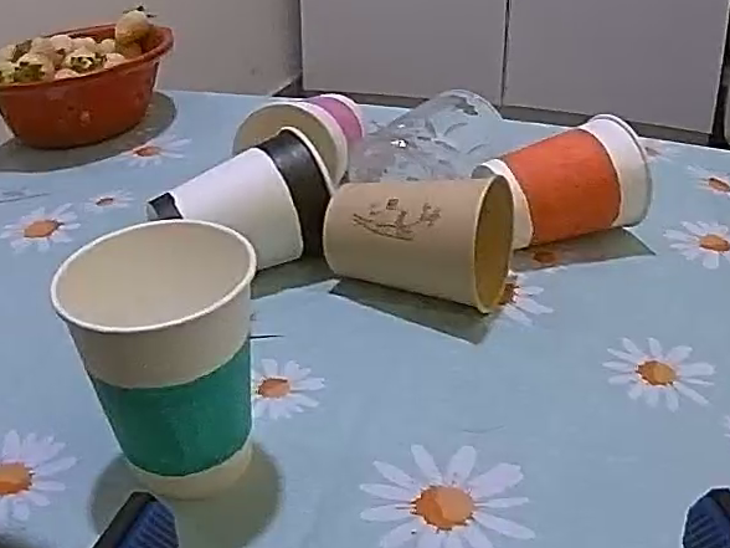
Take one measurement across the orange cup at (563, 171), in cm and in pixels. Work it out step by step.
Physical size ≈ 6.1 cm
Edge pixels: (549, 137), (590, 233)
Apparent size = √((590 − 549)² + (233 − 137)²) = 104 px
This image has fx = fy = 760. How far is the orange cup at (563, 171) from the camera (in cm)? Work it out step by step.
Depth = focal length × physical size ÷ apparent size = 760 × 6.1 ÷ 104 = 44.6 cm
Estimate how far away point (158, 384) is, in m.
0.247
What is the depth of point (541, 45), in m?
1.672
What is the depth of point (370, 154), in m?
0.449
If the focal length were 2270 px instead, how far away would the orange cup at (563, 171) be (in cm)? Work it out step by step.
Depth = focal length × physical size ÷ apparent size = 2270 × 6.1 ÷ 104 = 133.1 cm
